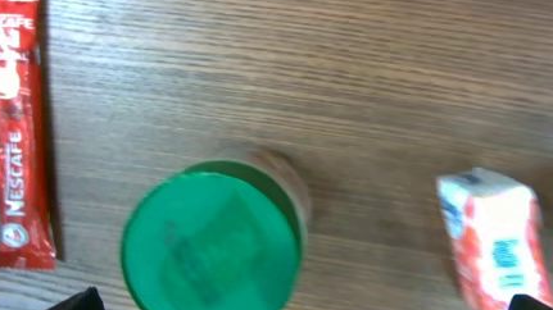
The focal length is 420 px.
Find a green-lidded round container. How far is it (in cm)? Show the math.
Position in the image: (214, 232)
Endpoints: (127, 224), (300, 259)
Apparent size = sqrt((300 - 127)^2 + (259 - 224)^2) = 177 px
Real size: about 6.2 cm
Distance from the camera = focal length * real size / apparent size = 420 * 6.2 / 177 = 14.7 cm
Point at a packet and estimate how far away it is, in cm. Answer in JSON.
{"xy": [1, 7], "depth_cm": 21.5}
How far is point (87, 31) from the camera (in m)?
0.22
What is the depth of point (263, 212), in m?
0.14
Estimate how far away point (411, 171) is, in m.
0.22
